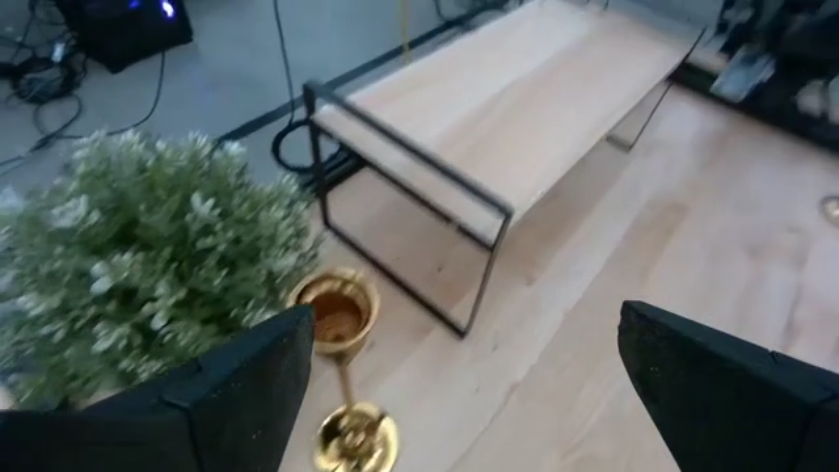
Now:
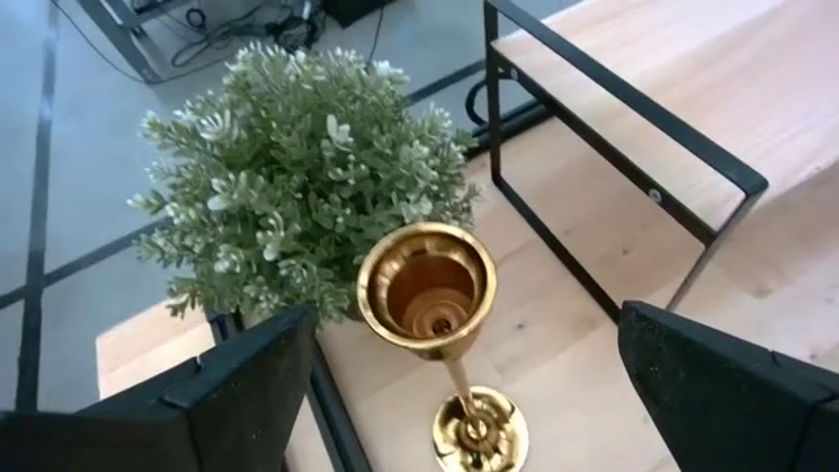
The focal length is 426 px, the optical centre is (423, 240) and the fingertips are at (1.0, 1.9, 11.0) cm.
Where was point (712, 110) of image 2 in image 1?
[479, 160]
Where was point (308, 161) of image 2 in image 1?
[176, 235]
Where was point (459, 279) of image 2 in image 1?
[348, 306]
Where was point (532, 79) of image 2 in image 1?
[351, 145]
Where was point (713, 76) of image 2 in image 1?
[477, 137]
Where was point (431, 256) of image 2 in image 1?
[328, 293]
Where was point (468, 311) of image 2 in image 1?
[356, 325]
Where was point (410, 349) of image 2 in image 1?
[323, 355]
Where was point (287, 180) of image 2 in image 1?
[160, 254]
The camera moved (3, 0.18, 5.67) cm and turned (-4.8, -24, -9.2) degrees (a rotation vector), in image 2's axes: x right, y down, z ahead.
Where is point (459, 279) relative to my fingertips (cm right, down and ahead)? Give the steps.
In image 1: (348, 306)
Lens distortion: small
With the camera's turn undone = (348, 306) rotated by (4.8, 24, 9.2) degrees = (522, 272)
Disparity in x = 522 - 459 = 63 px
Pixels from centre = 522 - 423 = 99 px
Depth = (focal length * move right - pixels from centre * move ahead) / disparity = (426 * 3 - 99 * 5.67) / 63 = (1278 - 561.33) / 63 = 716.67 / 63 = 11.4 cm
Right of the camera = (x - centre x) * depth / focal length = (459 - 423) * 11.4 / 426 = 1.0 cm
Down from the camera = (y - centre y) * depth / focal length = (279 - 240) * 11.4 / 426 = 1.0 cm
Offset = (right, down, depth) - fingertips = (1.0, 1.0, 11.4) - (1.0, 1.9, 11.0) = (0.0, -0.9, 0.4) cm
Between the fingers? maybe
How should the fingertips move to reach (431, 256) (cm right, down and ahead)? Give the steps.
In image 1: (328, 293)
Lens distortion: small
With the camera's turn undone = (328, 293) rotated by (4.8, 24, 9.2) degrees = (504, 255)
Disparity in x = 504 - 431 = 73 px
Pixels from centre = 504 - 423 = 81 px
Depth = (focal length * move right - pixels from centre * move ahead) / disparity = (426 * 3 - 81 * 5.67) / 73 = (1278 - 459.27) / 73 = 818.73 / 73 = 11.2 cm
Right of the camera = (x - centre x) * depth / focal length = (431 - 423) * 11.2 / 426 = 0.2 cm
Down from the camera = (y - centre y) * depth / focal length = (256 - 240) * 11.2 / 426 = 0.4 cm
Offset = (right, down, depth) - fingertips = (0.2, 0.4, 11.2) - (1.0, 1.9, 11.0) = (-0.8, -1.5, 0.2) cm
Between the fingers? maybe
